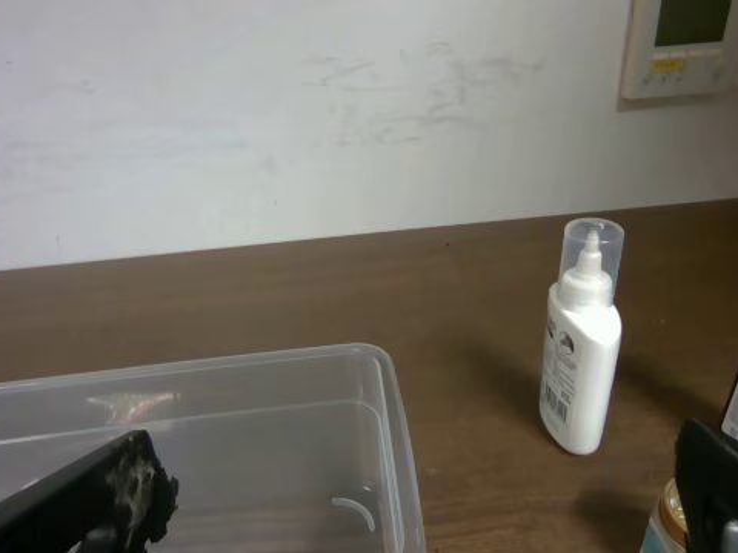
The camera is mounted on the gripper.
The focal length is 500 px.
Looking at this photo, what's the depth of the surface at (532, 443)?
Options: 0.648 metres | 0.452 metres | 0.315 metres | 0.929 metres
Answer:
0.315 metres
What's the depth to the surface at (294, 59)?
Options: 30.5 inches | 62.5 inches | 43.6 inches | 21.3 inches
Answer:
21.3 inches
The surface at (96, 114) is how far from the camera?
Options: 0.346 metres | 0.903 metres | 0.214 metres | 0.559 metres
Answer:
0.559 metres
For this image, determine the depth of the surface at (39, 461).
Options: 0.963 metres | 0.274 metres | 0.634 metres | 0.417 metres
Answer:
0.274 metres
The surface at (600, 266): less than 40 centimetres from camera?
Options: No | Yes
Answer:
Yes
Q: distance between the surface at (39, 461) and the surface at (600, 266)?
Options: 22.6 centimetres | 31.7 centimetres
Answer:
31.7 centimetres
